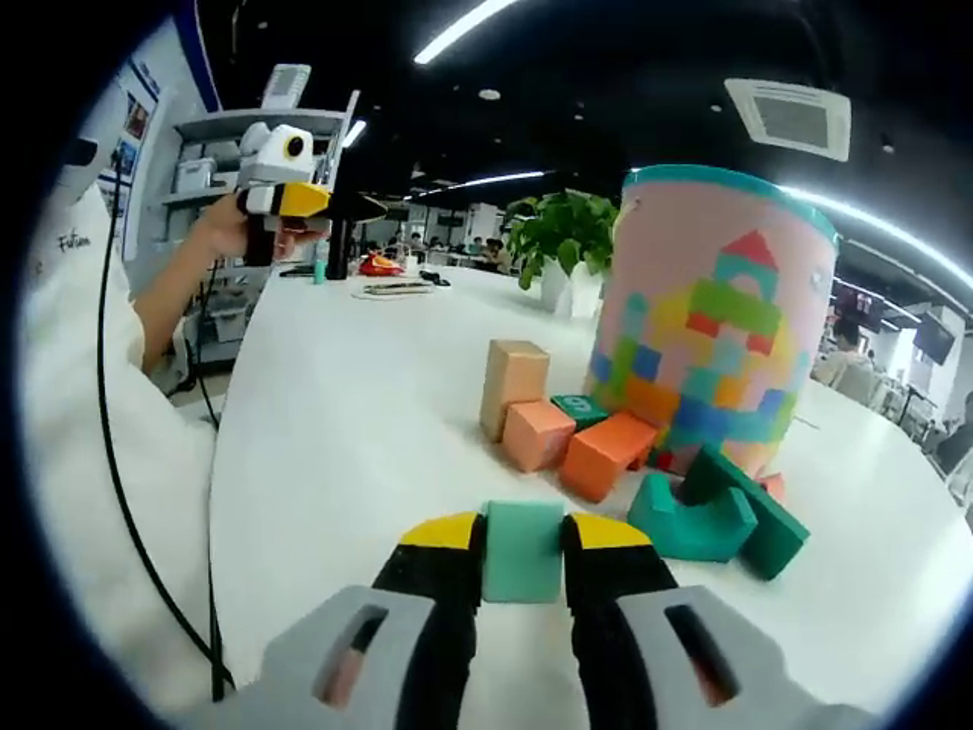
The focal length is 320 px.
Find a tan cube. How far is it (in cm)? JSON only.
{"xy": [519, 364], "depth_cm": 18.7}
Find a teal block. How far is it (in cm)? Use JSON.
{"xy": [522, 566], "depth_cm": 9.7}
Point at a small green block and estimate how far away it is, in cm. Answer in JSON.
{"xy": [583, 409], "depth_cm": 19.8}
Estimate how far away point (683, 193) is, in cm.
15.4
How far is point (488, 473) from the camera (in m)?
0.173
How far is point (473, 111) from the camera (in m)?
2.927
